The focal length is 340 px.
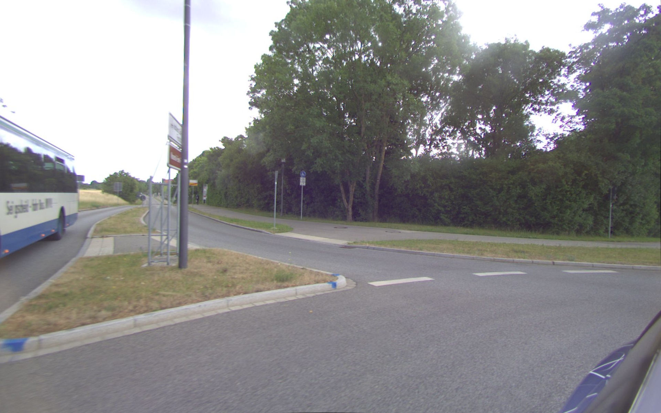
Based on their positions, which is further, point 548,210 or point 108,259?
point 548,210

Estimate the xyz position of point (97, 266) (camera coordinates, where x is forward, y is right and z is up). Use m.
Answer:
(6.36, -4.25, -1.16)

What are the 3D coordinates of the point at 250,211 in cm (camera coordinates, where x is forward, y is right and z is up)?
(3088, -681, -76)

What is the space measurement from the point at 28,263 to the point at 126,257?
80.2 inches

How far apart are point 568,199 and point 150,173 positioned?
762 inches

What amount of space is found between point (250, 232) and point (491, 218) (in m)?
13.5

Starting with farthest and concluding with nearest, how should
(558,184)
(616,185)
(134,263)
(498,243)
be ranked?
(558,184)
(616,185)
(498,243)
(134,263)

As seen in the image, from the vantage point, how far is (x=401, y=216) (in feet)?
77.8

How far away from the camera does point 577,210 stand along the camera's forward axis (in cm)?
1771

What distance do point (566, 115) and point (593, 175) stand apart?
14275mm

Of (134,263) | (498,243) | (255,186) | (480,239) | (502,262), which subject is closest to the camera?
(134,263)

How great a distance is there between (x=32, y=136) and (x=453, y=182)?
19082 mm

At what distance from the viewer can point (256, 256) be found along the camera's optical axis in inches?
311

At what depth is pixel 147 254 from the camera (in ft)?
24.5

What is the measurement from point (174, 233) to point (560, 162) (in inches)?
713

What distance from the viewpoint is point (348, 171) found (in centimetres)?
2178

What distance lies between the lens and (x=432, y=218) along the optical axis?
21.2m

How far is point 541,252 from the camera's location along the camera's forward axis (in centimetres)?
1088

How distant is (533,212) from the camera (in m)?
18.8

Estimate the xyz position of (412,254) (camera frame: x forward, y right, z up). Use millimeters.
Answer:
(10336, 2606, -1505)

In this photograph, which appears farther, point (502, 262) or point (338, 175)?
point (338, 175)

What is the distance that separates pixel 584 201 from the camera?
17.4 meters
